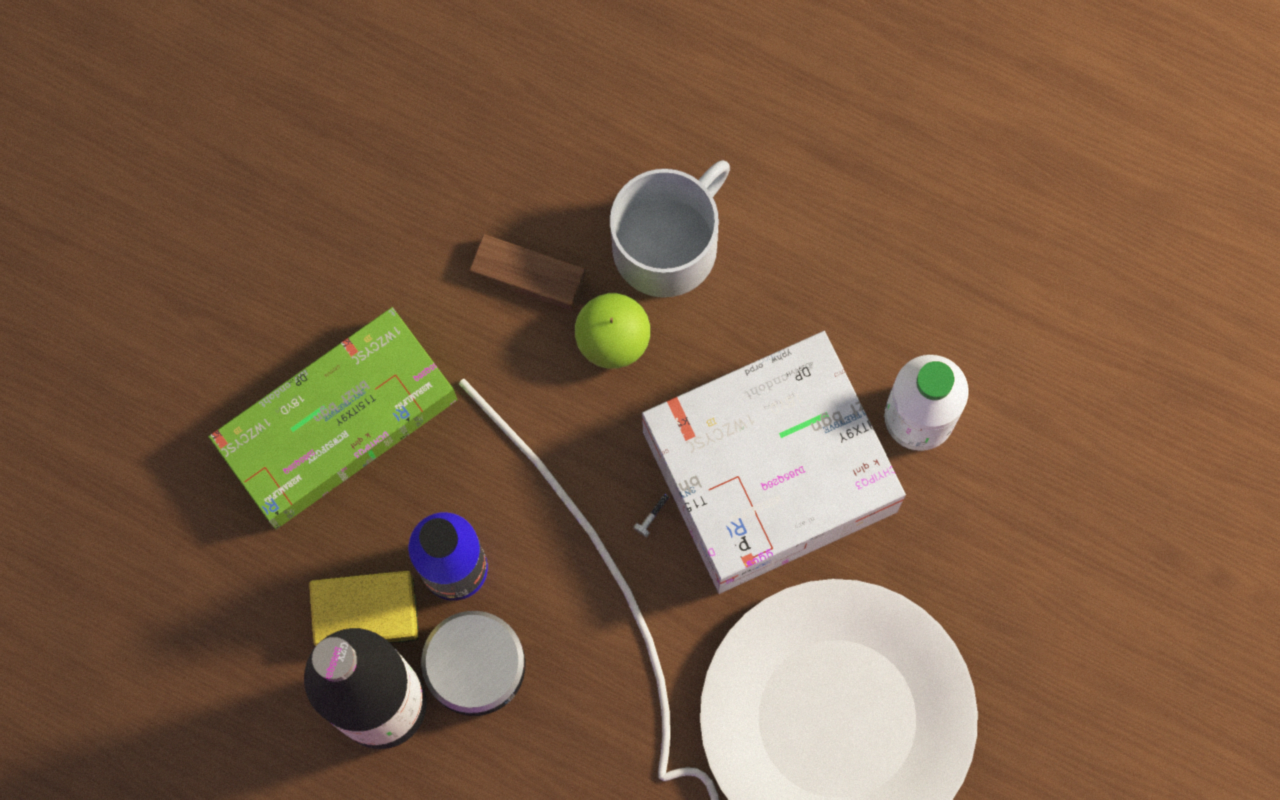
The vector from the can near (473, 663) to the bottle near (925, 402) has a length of 1.4 feet.
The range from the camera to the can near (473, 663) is 6.6 feet.
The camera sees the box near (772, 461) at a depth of 6.6 feet.
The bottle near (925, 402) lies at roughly 6.5 feet from the camera.
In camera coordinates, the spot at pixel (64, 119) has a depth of 7.1 feet.
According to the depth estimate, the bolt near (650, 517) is 6.8 feet from the camera.
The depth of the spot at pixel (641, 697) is 6.7 feet.
